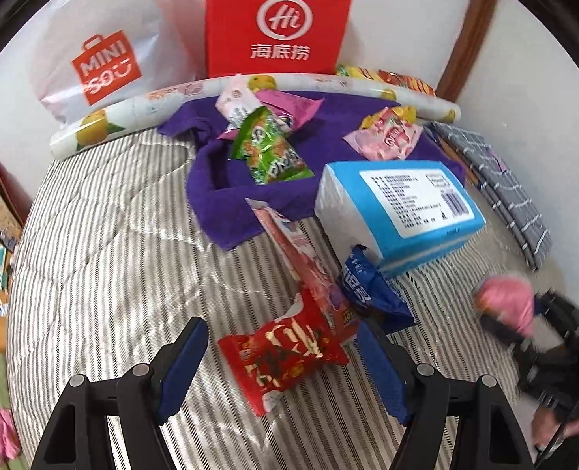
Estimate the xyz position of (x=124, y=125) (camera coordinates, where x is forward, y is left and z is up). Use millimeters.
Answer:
(255, 225, 158)

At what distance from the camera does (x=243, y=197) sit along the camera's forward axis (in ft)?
0.585

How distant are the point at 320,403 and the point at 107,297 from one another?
0.593ft

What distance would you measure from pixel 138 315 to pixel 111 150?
252mm

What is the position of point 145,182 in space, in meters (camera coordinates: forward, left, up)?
(0.227, 0.155, 0.060)

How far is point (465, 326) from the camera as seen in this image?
178 millimetres

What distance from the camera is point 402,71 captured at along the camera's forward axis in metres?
0.513

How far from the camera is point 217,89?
28.2 cm

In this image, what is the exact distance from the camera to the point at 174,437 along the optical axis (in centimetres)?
10.2

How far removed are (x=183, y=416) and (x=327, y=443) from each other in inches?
3.85

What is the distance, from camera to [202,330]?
9.8 centimetres

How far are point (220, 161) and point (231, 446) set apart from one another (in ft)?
0.819

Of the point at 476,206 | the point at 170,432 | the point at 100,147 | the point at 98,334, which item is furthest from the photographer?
the point at 100,147

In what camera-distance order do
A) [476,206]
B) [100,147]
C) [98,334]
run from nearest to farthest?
1. [98,334]
2. [476,206]
3. [100,147]

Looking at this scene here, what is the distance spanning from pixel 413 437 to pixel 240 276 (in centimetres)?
15.9

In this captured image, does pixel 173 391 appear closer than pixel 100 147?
Yes

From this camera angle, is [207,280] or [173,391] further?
[207,280]

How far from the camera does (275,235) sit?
16.2 centimetres

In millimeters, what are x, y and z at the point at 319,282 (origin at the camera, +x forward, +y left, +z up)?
(155, -20, -31)

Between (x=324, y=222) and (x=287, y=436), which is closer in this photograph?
(x=287, y=436)

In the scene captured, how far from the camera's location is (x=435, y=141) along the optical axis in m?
0.397

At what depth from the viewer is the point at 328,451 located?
4.38 inches

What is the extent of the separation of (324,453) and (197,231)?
0.658ft
